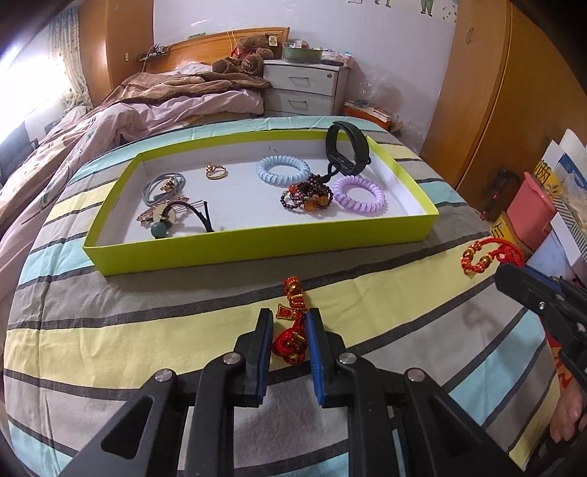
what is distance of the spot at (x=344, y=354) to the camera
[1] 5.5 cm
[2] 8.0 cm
[2]
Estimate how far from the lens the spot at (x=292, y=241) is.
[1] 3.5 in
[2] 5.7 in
[2]
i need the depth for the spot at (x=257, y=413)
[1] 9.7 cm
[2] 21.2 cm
[1]
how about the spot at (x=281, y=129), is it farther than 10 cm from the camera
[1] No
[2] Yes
[2]
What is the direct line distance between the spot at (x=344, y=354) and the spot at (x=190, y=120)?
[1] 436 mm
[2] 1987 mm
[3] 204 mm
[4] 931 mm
[4]
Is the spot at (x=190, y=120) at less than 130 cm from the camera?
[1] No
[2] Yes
[2]
